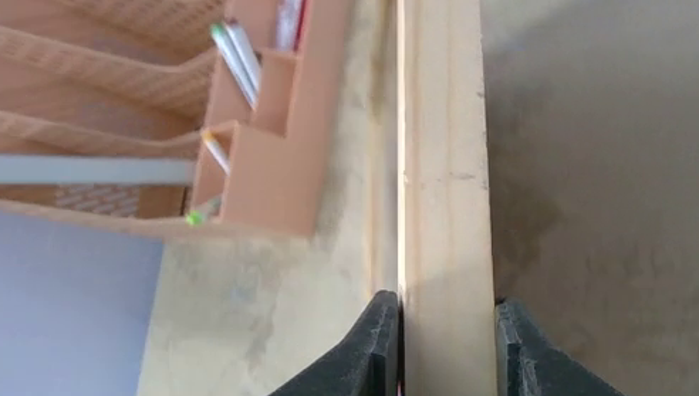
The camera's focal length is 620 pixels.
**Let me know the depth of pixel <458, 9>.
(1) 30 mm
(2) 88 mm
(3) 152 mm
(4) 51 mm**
(3) 152 mm

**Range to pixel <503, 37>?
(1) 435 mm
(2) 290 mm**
(1) 435 mm

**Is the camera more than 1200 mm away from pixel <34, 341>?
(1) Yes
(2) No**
(2) No

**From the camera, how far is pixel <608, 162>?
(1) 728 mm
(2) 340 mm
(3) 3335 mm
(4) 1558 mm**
(2) 340 mm

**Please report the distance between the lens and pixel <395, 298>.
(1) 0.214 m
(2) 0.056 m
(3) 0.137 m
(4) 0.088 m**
(3) 0.137 m

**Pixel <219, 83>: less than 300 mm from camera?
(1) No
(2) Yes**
(1) No

